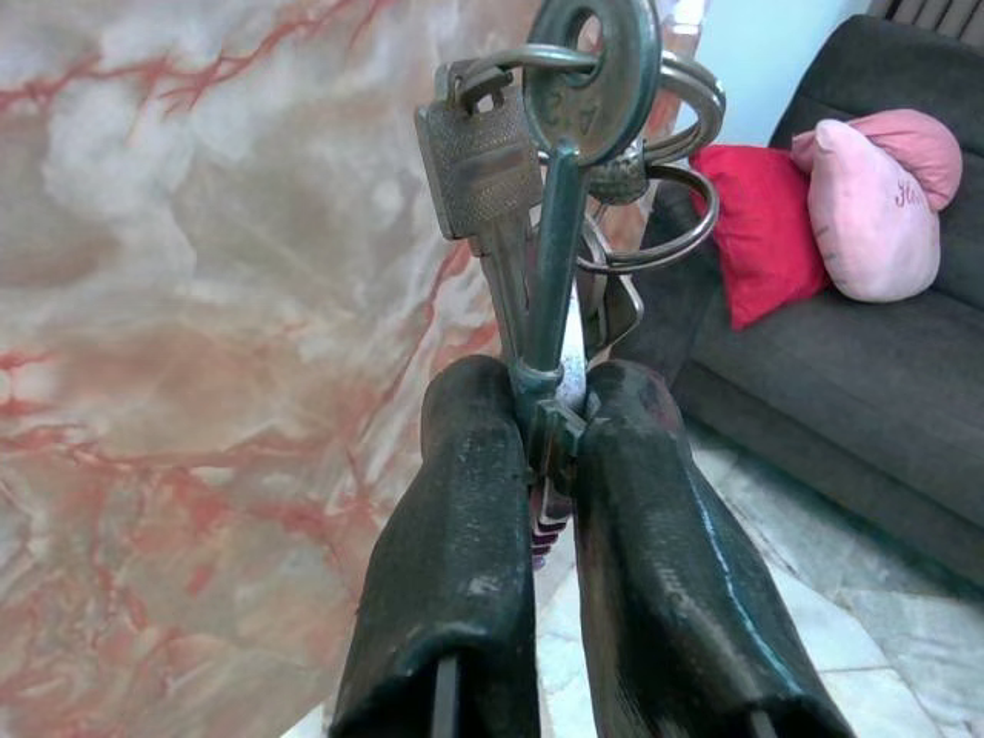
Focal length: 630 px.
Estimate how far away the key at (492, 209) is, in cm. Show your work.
Real size ≈ 3.8 cm
Edges: (456, 64), (524, 334)
Size in pixels = √((524 − 456)² + (334 − 64)²) = 278 px
Distance from the camera = focal length × real size ÷ size in pixels = 630 × 3.8 ÷ 278 = 8.6 cm
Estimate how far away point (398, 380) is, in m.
0.484
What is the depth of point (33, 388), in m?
0.281
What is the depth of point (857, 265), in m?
1.137
